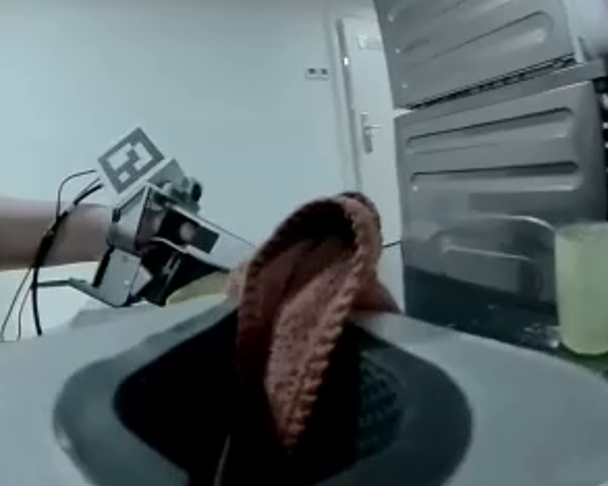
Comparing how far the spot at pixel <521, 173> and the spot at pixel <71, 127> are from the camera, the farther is the spot at pixel <71, 127>.
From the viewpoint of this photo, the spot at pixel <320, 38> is 7 ft away.
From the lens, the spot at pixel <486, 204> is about 2 ft away.
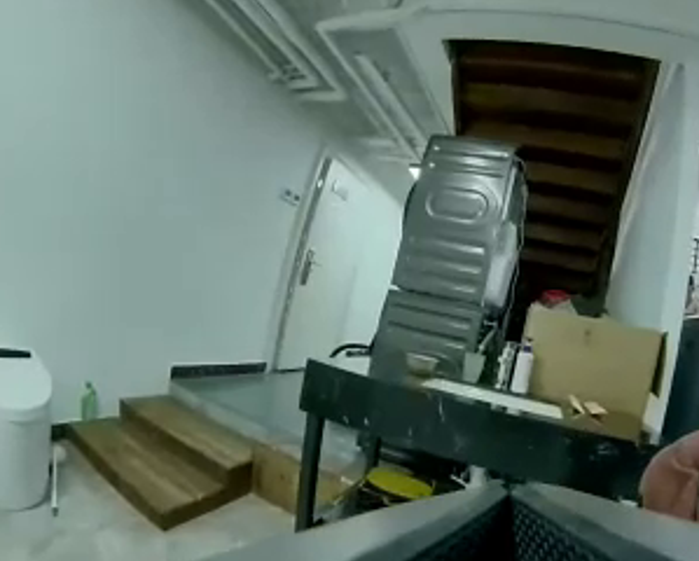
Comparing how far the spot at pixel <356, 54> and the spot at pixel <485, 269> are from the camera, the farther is the spot at pixel <356, 54>.
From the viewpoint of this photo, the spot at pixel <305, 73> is 9 ft away.
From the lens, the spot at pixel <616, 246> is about 8 ft away.
